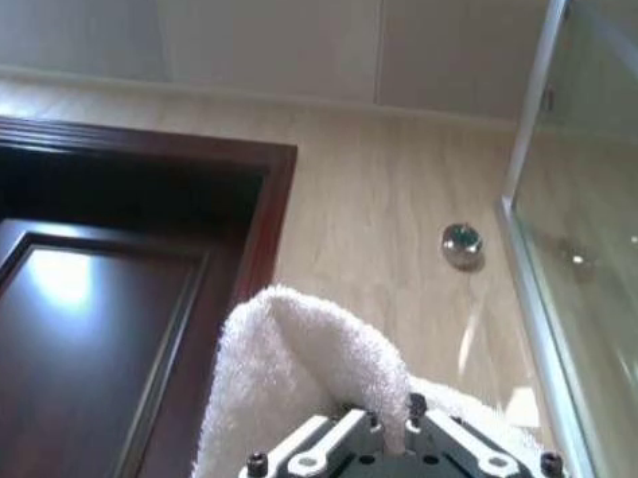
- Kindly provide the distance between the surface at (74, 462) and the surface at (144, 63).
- around 92.8 centimeters
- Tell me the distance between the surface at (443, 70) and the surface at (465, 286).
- around 59.4 centimeters
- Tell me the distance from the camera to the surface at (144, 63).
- around 140.0 centimeters
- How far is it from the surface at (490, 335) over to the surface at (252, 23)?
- around 94.4 centimeters
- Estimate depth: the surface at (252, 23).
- around 131.2 centimeters
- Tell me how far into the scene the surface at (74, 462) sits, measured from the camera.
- around 78.3 centimeters
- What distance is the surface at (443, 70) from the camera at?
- around 128.9 centimeters
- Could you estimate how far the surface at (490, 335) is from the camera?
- around 82.7 centimeters
